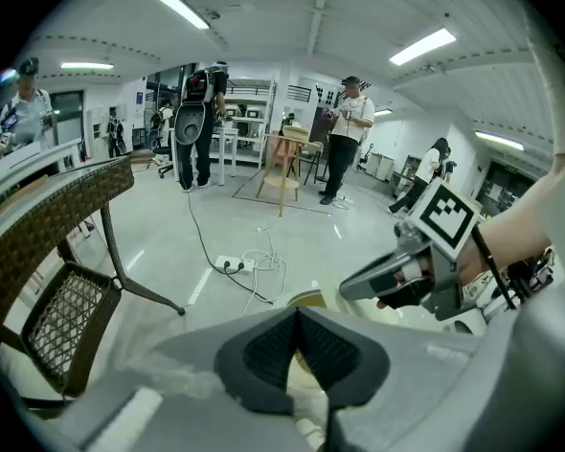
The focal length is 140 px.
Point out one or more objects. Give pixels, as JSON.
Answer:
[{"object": "bin", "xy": [309, 299]}]

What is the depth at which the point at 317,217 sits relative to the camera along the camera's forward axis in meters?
1.497

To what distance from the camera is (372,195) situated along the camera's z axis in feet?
9.342

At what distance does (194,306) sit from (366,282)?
73.7cm

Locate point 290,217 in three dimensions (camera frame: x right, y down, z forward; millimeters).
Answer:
(80, -80, 1410)

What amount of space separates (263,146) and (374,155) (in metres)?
3.255

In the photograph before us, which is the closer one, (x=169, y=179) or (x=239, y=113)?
(x=169, y=179)

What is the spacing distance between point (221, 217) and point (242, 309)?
846mm

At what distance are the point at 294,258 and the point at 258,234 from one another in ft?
1.145

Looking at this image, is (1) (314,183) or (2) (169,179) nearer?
(2) (169,179)

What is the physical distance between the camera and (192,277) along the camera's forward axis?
0.705m

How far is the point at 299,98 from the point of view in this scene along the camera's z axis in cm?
469.6

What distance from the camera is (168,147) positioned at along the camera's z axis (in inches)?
72.92

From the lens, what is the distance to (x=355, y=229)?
1.422 m

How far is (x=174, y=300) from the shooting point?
57.2 cm

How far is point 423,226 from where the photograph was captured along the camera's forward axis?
0.351 feet

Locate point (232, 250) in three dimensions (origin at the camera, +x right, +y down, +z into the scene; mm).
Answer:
(-334, 161, 926)

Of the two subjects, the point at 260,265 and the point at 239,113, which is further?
the point at 239,113
